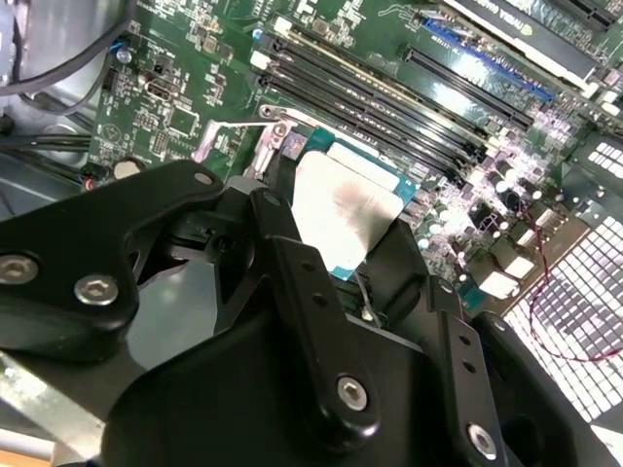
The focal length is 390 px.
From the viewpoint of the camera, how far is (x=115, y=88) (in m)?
0.233

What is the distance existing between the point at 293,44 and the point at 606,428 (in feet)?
0.830

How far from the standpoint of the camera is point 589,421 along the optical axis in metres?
0.194

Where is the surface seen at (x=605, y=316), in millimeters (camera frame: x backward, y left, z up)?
(-207, -161, -46)

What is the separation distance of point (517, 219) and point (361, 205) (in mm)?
183

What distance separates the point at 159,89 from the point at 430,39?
0.158 m

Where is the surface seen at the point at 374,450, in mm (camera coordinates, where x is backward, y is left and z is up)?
(-62, -10, -35)

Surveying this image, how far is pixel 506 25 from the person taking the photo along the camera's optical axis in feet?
0.497

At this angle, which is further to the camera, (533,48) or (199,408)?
(533,48)

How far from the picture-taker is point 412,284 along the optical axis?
12.6cm

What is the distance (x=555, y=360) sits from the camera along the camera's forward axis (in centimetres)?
22.5

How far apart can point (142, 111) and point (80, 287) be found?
0.693 feet

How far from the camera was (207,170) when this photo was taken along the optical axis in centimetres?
10.8

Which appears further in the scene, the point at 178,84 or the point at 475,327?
the point at 178,84

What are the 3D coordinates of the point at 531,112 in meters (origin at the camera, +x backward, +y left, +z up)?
(-0.237, -0.138, 0.074)

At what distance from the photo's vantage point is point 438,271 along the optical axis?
303mm

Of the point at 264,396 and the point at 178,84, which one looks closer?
the point at 264,396

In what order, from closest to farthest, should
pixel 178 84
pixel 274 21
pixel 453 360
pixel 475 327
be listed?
pixel 453 360, pixel 475 327, pixel 274 21, pixel 178 84

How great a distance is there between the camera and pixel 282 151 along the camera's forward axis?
9.79 inches

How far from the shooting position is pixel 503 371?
0.101 metres

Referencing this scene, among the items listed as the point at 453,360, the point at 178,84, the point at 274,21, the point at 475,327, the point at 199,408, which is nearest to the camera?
the point at 199,408

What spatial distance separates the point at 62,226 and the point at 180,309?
0.188m

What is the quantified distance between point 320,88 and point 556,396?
7.62 inches
